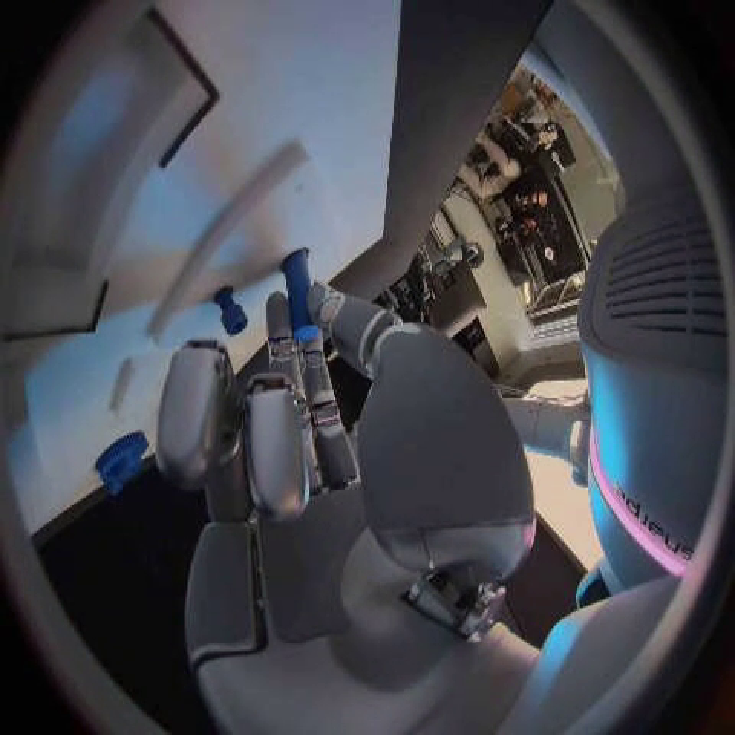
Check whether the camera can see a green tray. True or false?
false
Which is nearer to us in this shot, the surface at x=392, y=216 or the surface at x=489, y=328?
It looks like the surface at x=392, y=216 is nearer.
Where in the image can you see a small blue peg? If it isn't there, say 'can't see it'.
x=297, y=290
